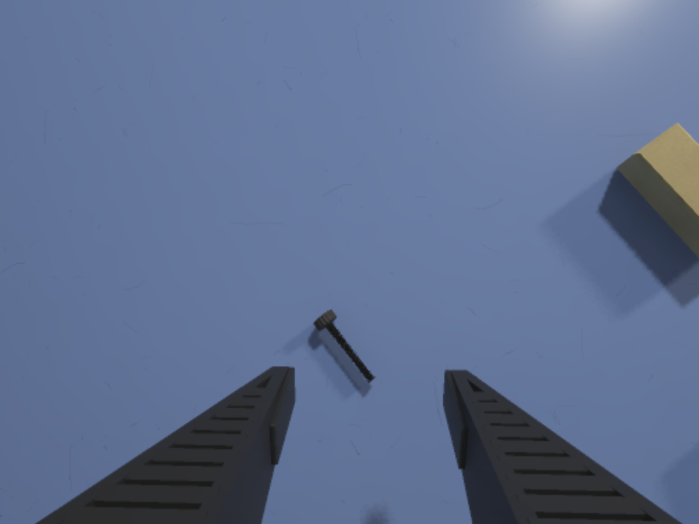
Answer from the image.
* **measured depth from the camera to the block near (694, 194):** 15.5 centimeters
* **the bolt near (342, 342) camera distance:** 18.3 centimeters
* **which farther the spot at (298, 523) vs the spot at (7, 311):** the spot at (7, 311)
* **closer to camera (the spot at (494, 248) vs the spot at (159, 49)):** the spot at (494, 248)
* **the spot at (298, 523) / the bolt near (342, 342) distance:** 7.4 centimeters
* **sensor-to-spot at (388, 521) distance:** 17.9 centimeters
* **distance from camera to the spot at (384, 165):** 19.5 centimeters
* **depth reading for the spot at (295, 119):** 20.5 centimeters
